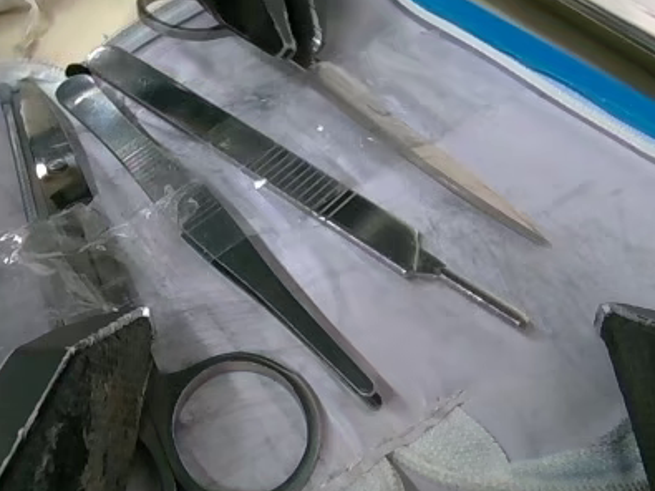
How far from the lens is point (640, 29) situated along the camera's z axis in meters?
0.16

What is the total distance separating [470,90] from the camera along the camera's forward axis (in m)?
0.14

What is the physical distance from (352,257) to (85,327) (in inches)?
1.91

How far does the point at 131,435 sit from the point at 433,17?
12.1cm

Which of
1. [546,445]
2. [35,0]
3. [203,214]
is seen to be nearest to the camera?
[546,445]

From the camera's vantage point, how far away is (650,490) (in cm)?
8.5

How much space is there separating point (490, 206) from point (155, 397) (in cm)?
6.9

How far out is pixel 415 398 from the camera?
0.323 ft

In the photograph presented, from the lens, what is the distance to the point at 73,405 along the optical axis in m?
0.07

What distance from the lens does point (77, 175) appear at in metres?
0.13

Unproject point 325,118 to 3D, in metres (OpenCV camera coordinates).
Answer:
(-0.001, -0.028, 0.145)

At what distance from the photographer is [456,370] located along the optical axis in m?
0.10

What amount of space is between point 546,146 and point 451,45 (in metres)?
0.04

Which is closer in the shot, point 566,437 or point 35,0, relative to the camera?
point 566,437

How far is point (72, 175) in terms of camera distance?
13.2 cm

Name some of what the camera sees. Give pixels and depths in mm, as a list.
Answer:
- instruments (304, 184): 129 mm

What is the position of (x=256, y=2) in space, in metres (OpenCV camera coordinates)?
(-0.016, -0.053, 0.143)

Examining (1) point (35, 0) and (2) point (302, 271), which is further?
(1) point (35, 0)
